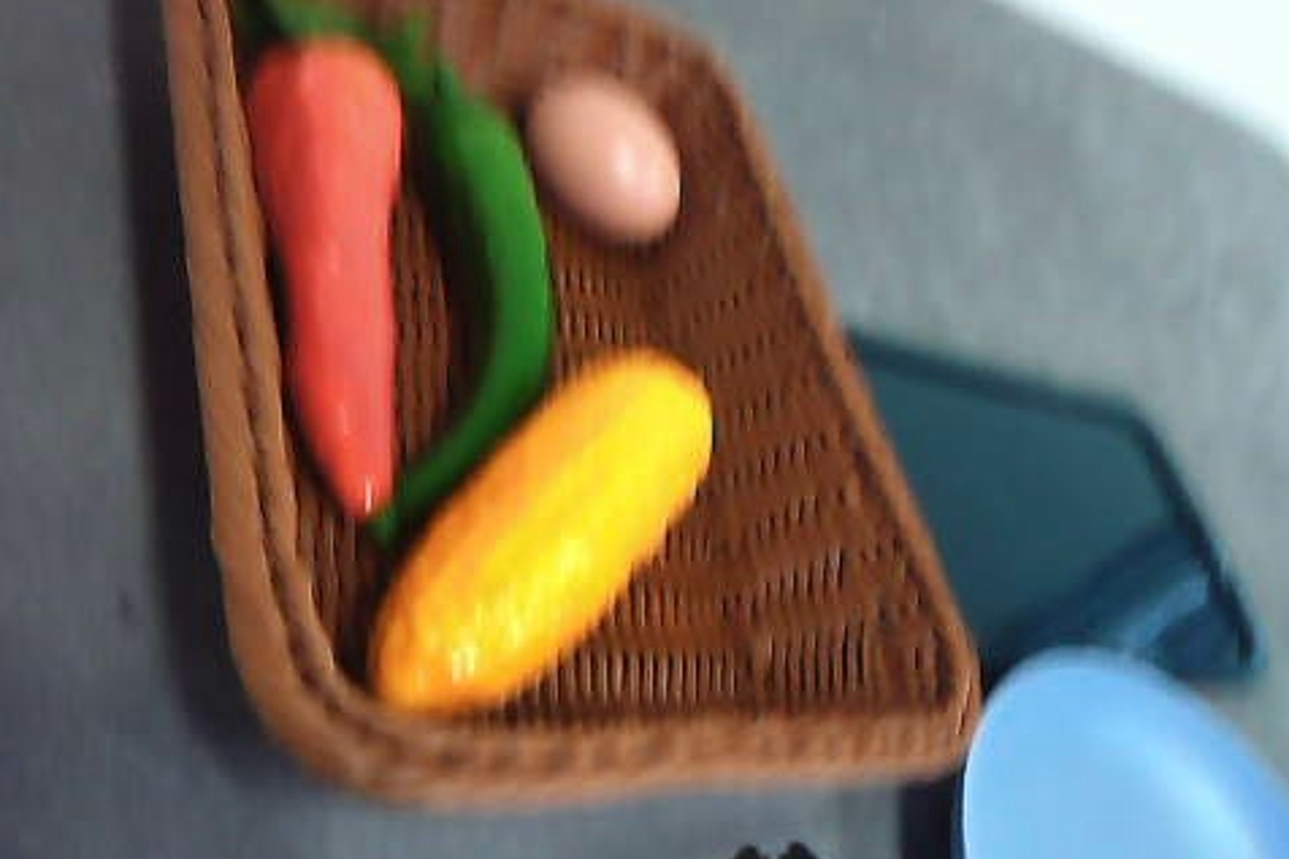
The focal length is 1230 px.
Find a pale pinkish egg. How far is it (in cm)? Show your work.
Pixel: (602, 158)
Opposite edges: (538, 90), (674, 226)
Apparent size = √((674 - 538)² + (226 - 90)²) = 192 px
Real size ≈ 6.3 cm
Depth = focal length · real size / apparent size = 1230 · 6.3 / 192 = 40.4 cm
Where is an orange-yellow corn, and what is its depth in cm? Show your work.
Pixel: (542, 527)
Opposite edges: (472, 478), (610, 608)
Apparent size = √((610 - 472)² + (608 - 478)²) = 190 px
Real size ≈ 4.7 cm
Depth = focal length · real size / apparent size = 1230 · 4.7 / 190 = 30.4 cm
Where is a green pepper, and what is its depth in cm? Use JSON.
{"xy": [494, 275], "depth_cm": 35.5}
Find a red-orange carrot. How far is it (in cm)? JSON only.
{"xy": [334, 228], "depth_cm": 31.9}
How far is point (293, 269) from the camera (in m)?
0.312
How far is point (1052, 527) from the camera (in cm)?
53.8
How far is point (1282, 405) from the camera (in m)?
0.783
